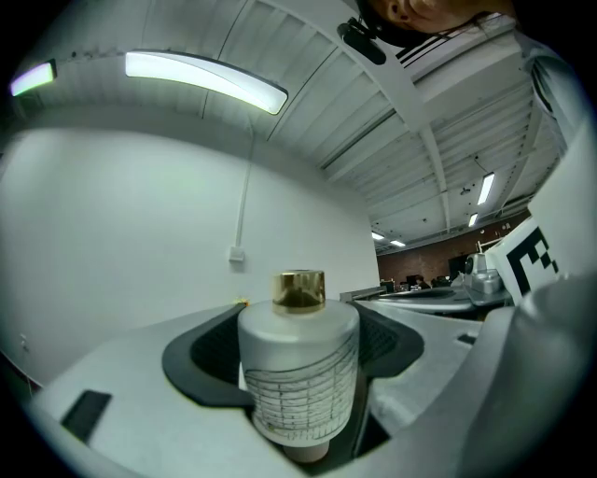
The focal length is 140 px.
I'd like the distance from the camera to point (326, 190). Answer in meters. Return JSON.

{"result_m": 1.732}

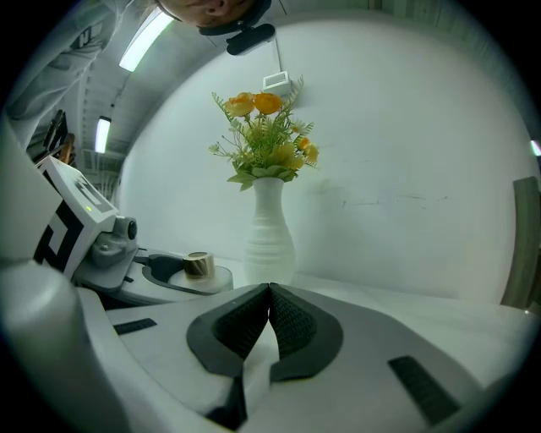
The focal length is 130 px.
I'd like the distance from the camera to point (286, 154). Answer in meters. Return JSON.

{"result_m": 0.194}

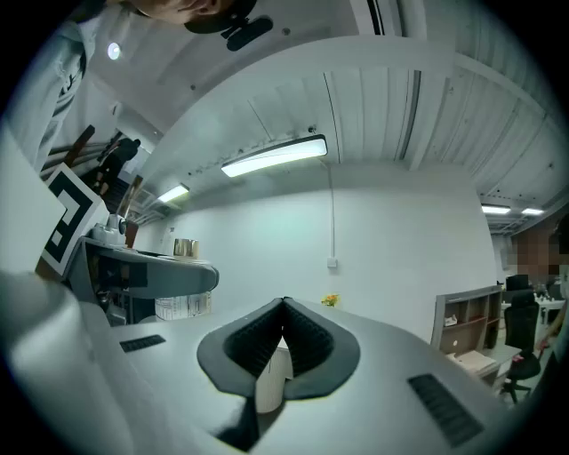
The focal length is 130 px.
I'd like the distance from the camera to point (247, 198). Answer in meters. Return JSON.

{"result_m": 2.038}

